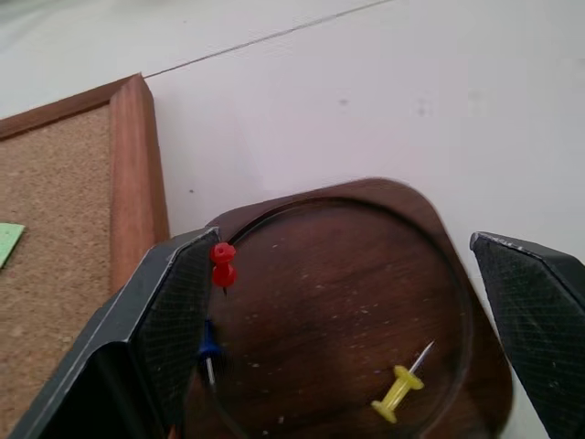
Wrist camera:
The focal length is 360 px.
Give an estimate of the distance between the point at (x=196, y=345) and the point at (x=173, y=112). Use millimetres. 155 mm
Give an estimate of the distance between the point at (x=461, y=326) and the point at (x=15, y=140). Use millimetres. 233 mm
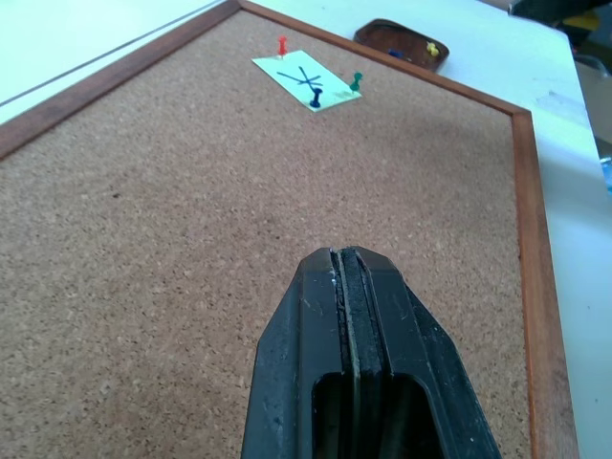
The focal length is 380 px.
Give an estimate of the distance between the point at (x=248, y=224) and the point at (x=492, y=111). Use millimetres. 261 mm
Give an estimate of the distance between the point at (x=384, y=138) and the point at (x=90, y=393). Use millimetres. 222 mm
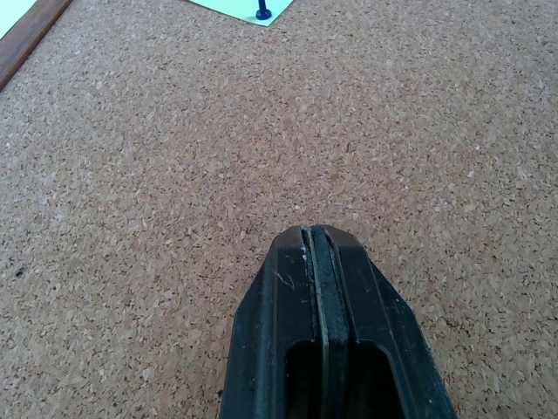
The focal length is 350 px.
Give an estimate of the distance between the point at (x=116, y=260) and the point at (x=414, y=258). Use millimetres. 93 mm
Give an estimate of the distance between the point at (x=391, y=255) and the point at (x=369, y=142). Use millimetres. 44 mm
